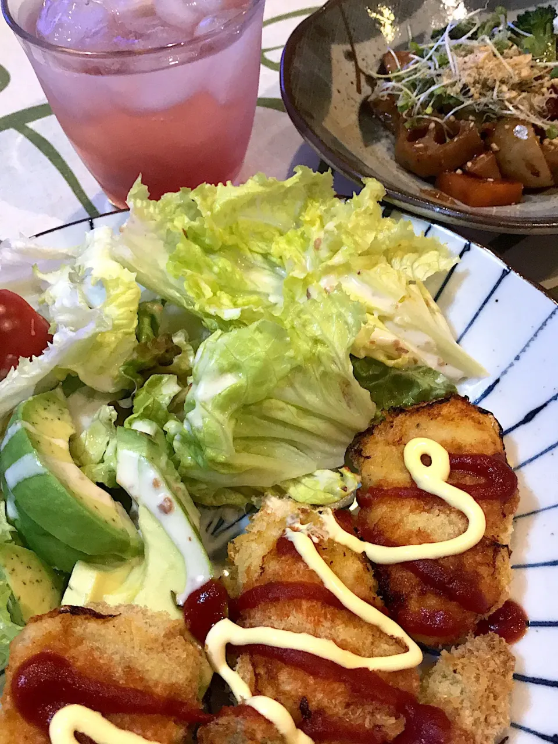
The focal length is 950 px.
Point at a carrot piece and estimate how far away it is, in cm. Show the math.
Pixel: (479, 190)
Edges: (436, 183), (521, 196)
Size in pixels = sqrt((521 - 436)**2 + (196 - 183)**2) = 86 px
Real size ~ 3.4 cm
Distance = focal length * real size / size in pixels = 950 * 3.4 / 86 = 37.6 cm
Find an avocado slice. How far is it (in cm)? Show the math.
Pixel: (164, 507)
Edges: (129, 429), (198, 587)
Size in pixels = sqrt((198 - 129)**2 + (587 - 429)**2) = 172 px
Real size ~ 5.4 cm
Distance = focal length * real size / size in pixels = 950 * 5.4 / 172 = 29.8 cm
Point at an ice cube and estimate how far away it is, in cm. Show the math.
Pixel: (147, 32)
Edges: (120, 29), (186, 34)
Size in pixels = sqrt((186 - 120)**2 + (34 - 29)**2) = 66 px
Real size ~ 2.4 cm
Distance = focal length * real size / size in pixels = 950 * 2.4 / 66 = 34.5 cm
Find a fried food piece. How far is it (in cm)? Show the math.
Pixel: (435, 522)
Edges: (419, 406), (452, 643)
Size in pixels = sqrt((452 - 419)**2 + (643 - 406)**2) = 239 px
Real size ~ 7.4 cm
Distance = focal length * real size / size in pixels = 950 * 7.4 / 239 = 29.4 cm
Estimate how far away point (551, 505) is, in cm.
29.0
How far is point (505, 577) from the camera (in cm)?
28.2
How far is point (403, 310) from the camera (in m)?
0.33
